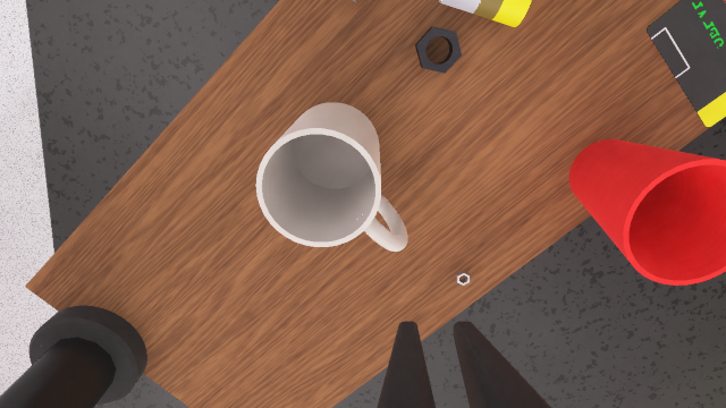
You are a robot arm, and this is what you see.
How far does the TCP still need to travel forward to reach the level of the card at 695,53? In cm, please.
17.2 centimeters from the fingertips.

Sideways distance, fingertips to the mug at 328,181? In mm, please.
Looks like 55 millimeters to the left.

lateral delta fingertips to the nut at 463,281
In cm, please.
Just about 4.9 centimeters to the right.

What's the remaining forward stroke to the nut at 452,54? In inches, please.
About 6.3 inches, forward only.

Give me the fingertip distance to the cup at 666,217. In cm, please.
Close to 21.3 centimeters.

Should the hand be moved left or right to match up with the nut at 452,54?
Going by the photo, right.

